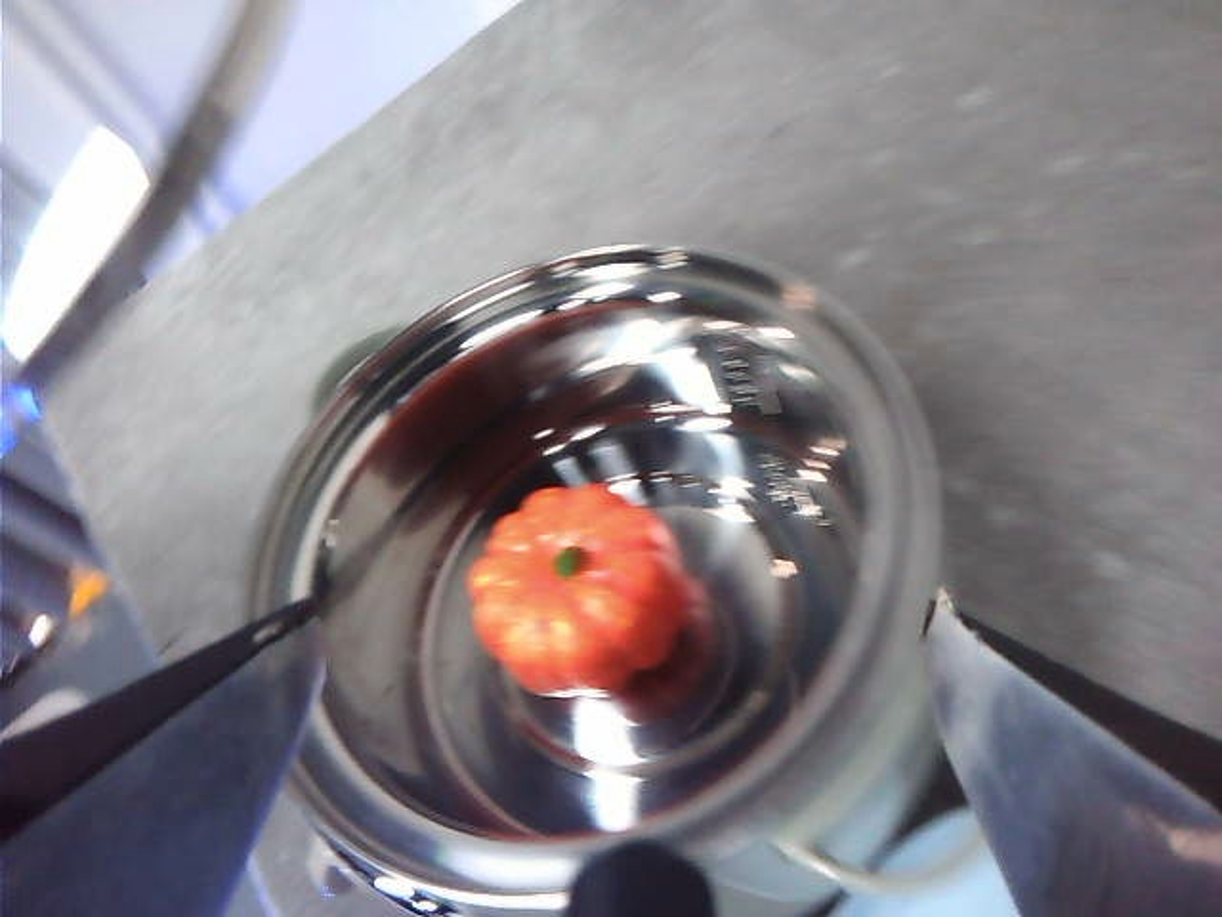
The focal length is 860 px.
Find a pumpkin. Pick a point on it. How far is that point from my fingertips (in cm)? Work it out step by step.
Where the fingertips would meet: at (625, 622), depth ≈ 13.4 cm
Pumpkin: at (571, 585), depth ≈ 30.2 cm
Ahead = object depth − fingertip depth = 30.2 − 13.4 = 16.8 cm
Right of the fingertips ≈ -1.9 cm
Down from the fingertips ≈ 2.0 cm
Total distance = √(ahead² + right² + down²) = √(16.8² + (-1.9)² + 2.0²) = 17.0 cm
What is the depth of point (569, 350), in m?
0.359
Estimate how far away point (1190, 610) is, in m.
0.335
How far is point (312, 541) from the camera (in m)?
0.324
